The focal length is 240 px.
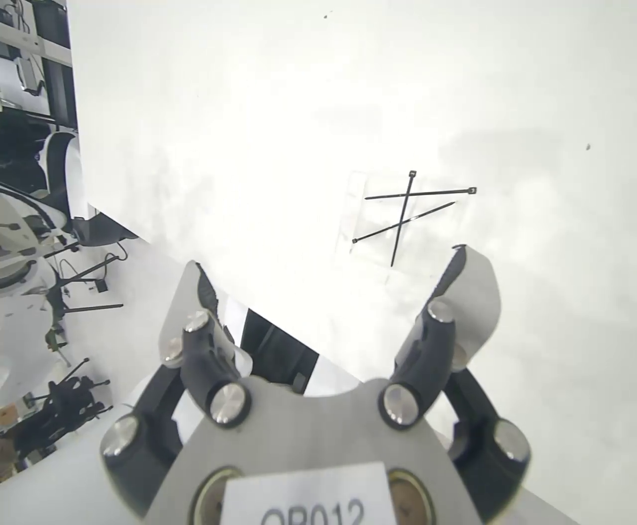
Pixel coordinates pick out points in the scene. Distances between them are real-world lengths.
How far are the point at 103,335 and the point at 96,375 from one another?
130.1 cm

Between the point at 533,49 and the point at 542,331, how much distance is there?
21.2 cm

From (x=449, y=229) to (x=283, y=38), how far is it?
0.858 feet

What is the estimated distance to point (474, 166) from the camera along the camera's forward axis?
18.6cm

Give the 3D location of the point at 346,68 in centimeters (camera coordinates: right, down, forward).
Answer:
(2.3, -17.5, 21.5)

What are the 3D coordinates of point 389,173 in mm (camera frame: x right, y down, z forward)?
(66, -74, 218)

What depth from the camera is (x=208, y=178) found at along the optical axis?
335 millimetres

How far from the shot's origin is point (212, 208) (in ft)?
1.13

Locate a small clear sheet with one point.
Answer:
[356, 198]

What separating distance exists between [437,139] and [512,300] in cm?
15.2

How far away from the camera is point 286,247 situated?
0.964 feet

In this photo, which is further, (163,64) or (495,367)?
(163,64)

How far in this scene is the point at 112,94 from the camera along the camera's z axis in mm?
401

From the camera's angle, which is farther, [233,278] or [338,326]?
[233,278]

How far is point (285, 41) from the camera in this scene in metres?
0.24

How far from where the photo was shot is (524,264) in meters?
0.18

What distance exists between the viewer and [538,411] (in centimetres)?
19.7

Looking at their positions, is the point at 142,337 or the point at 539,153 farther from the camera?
the point at 142,337
